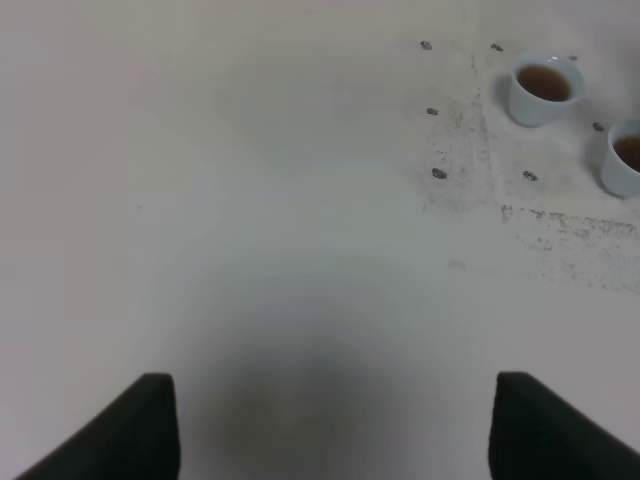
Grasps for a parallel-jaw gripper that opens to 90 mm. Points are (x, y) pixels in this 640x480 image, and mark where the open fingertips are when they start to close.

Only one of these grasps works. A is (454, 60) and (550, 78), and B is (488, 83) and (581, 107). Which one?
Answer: B

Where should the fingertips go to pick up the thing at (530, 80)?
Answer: [[491, 79], [579, 121]]

